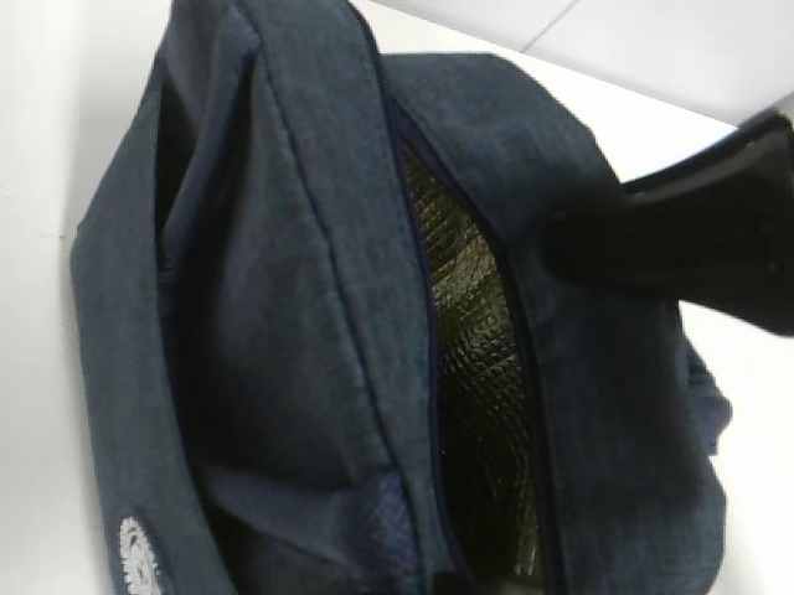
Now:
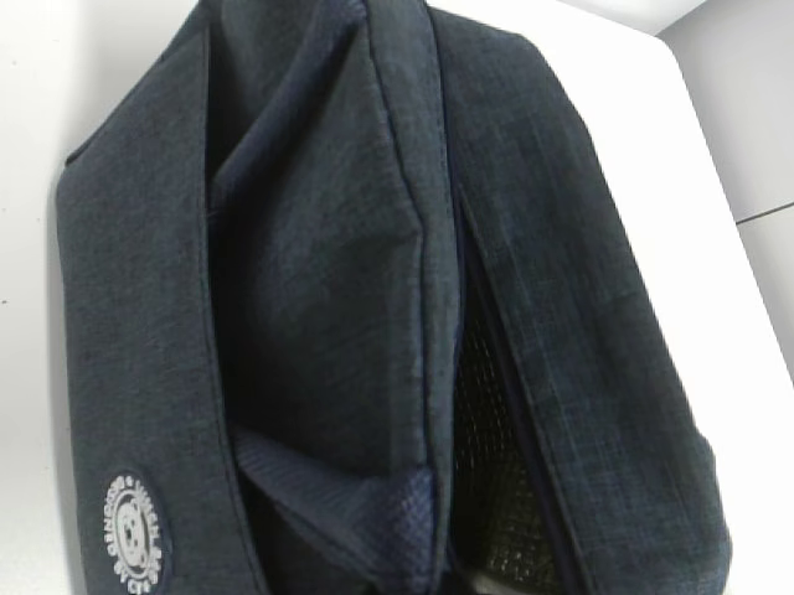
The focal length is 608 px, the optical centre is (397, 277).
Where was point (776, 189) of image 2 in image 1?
out of view
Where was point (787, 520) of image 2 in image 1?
out of view
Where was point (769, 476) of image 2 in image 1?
out of view
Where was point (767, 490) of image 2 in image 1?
out of view
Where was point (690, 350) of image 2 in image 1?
[770, 402]
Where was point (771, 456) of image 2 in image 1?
out of view
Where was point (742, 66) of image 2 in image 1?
out of view
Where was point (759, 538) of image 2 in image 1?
out of view
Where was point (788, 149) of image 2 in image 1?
out of view
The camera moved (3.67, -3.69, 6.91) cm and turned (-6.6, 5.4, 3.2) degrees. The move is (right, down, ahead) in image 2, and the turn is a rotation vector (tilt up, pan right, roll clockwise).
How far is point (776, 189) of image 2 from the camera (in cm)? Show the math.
Same point in image 1: out of view, so can't triangulate
Depth ≈ 71.0 cm
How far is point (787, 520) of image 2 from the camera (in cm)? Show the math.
Same point in image 1: out of view, so can't triangulate
Depth ≈ 61.3 cm
